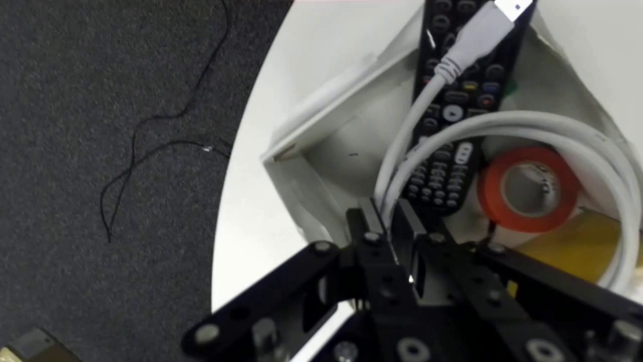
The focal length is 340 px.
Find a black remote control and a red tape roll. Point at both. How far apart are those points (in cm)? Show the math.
Black remote control: at (469, 97), depth ≈ 19.9 cm
Red tape roll: at (539, 156), depth ≈ 26.1 cm
Gap across the image ≈ 8.6 cm
Depth gap = 26.1 - 19.9 = 6.2 cm
Total distance = sqrt(gap across the image^2 + depth gap^2) = sqrt(8.6^2 + 6.2^2) = 10.6 cm
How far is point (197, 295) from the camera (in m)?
1.307
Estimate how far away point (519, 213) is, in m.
0.269
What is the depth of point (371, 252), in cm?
11.8
